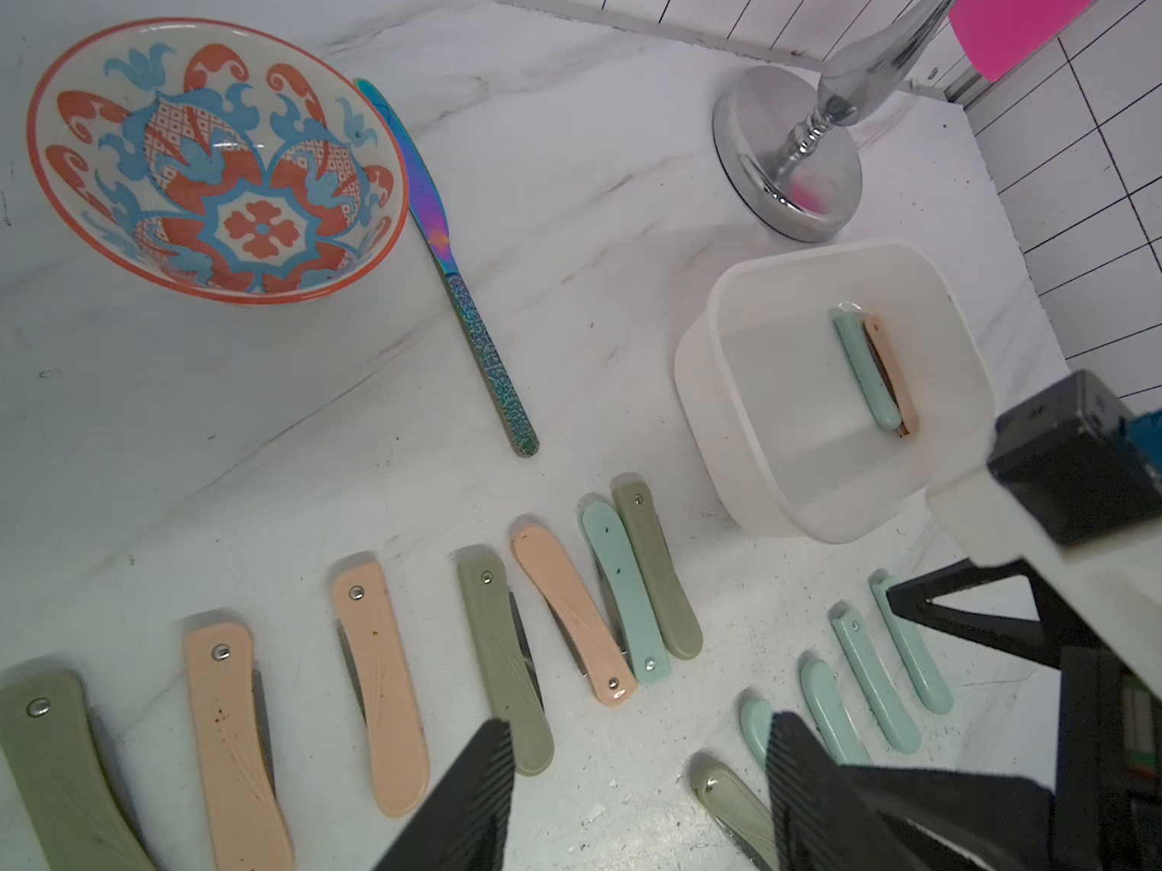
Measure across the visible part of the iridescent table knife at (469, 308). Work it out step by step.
Physical size ≈ 22.2 cm
Opposite edges: (375, 87), (532, 455)
Size in pixels = sqrt((532 - 375)^2 + (455 - 87)^2) = 400 px
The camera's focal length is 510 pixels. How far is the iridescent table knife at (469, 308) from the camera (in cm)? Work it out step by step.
Distance from the camera = focal length * physical size / size in pixels = 510 * 22.2 / 400 = 28.3 cm
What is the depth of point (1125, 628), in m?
0.14
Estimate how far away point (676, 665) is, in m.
0.29
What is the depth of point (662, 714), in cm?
28.0
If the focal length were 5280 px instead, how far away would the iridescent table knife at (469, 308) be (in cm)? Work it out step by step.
Distance from the camera = focal length * physical size / size in pixels = 5280 * 22.2 / 400 = 293.0 cm
